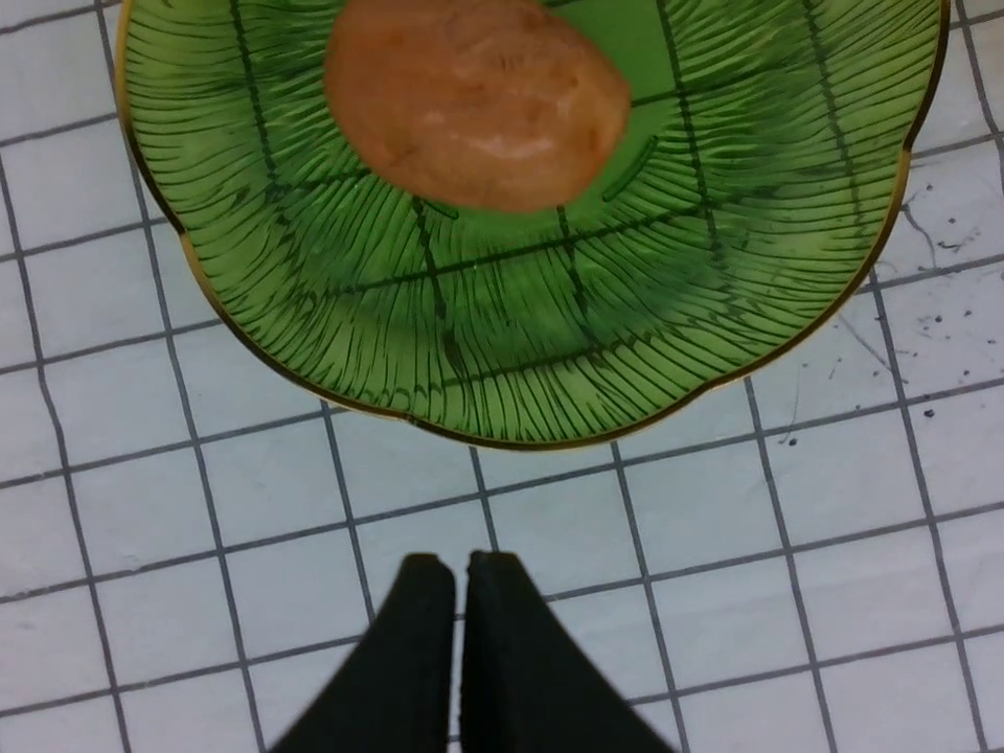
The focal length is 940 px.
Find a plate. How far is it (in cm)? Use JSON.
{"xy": [560, 345], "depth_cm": 32.1}
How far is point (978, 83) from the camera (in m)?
0.31
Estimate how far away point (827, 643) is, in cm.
31.9
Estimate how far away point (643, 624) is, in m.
0.32
